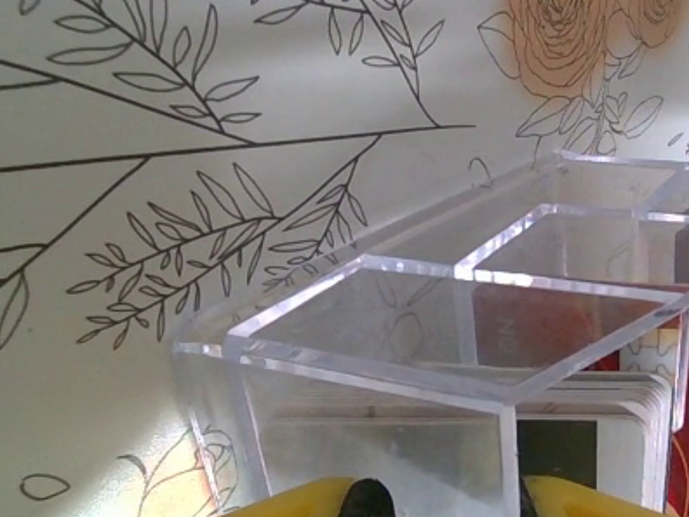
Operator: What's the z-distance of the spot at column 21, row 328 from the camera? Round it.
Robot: 0.09 metres
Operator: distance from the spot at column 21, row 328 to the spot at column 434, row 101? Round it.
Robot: 0.07 metres
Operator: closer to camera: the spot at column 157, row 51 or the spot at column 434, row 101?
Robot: the spot at column 157, row 51
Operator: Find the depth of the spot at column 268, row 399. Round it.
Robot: 0.09 metres
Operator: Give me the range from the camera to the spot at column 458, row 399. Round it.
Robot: 0.08 metres
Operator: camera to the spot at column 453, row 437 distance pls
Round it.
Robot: 0.09 metres
